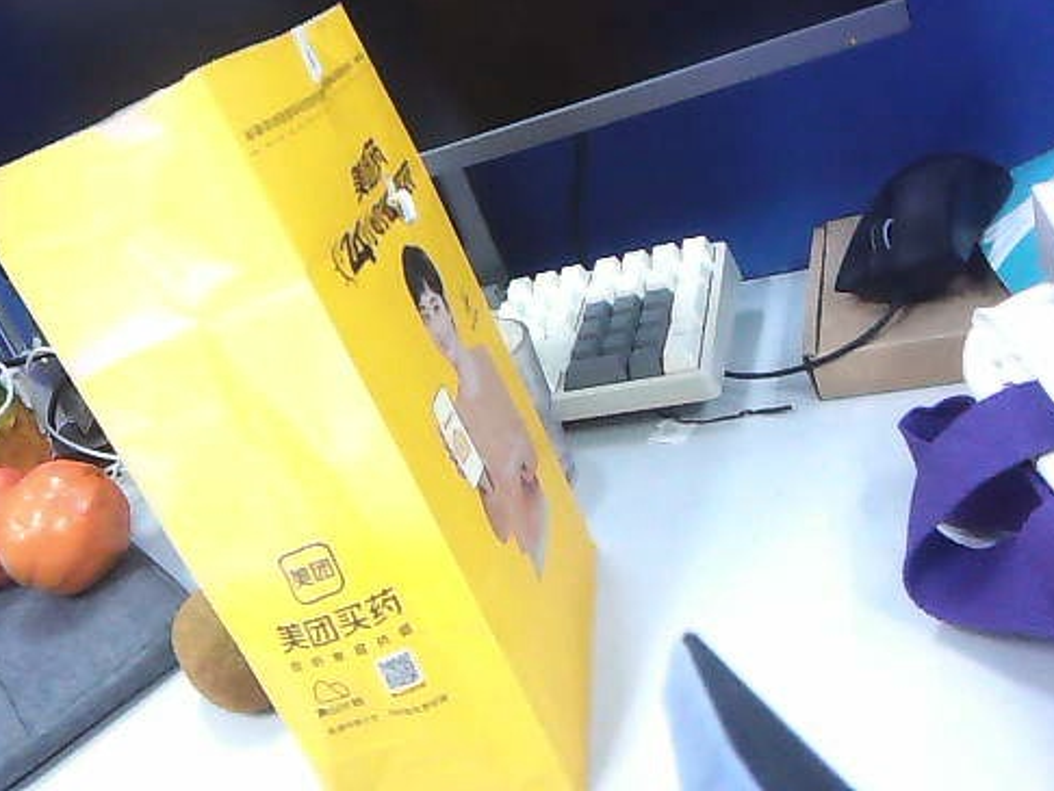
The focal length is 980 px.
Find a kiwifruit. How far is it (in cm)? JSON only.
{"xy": [215, 657], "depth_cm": 45.0}
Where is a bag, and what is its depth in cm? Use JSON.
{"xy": [330, 490], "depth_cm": 31.8}
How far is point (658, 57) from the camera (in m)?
0.51
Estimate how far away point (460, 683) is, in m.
0.33
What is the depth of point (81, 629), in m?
0.55
